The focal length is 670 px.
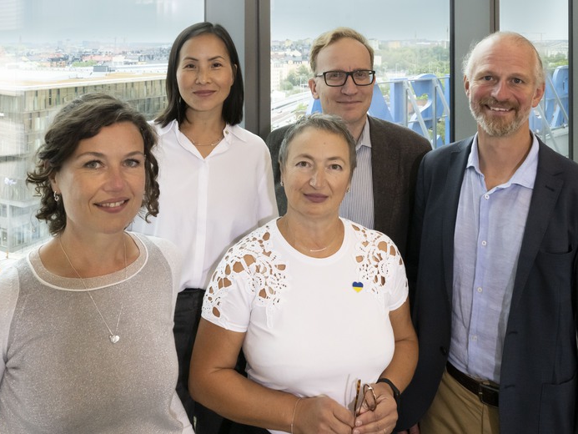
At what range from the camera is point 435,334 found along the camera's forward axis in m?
2.32

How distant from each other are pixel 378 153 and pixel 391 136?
0.11 m

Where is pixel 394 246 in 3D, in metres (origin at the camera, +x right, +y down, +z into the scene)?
(0.35, 0.10, 2.18)

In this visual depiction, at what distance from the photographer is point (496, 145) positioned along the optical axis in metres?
2.25

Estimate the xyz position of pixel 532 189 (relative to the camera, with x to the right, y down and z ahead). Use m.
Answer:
(0.80, -0.09, 2.18)

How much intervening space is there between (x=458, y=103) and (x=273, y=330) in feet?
9.90

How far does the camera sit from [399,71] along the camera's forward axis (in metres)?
3.99

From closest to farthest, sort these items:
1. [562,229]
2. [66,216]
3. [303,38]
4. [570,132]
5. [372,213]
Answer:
[66,216] < [562,229] < [372,213] < [303,38] < [570,132]

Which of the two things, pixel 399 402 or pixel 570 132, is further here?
pixel 570 132

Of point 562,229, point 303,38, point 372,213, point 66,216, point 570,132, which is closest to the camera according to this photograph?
point 66,216

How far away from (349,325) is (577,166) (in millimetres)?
934

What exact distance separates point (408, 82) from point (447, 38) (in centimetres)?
62

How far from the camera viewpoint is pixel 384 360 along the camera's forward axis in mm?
2056

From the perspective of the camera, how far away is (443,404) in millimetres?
2459

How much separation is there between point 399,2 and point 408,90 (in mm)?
521

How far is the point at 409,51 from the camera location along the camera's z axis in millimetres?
4058

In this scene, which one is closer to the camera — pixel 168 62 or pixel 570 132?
pixel 168 62

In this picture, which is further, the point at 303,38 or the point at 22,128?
the point at 303,38

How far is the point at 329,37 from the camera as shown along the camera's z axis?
266cm

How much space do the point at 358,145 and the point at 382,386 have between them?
1017 mm

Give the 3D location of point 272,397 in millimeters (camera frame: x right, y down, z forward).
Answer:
(-48, 523, 1930)

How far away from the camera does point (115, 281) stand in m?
1.76

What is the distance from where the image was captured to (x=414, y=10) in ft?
13.4
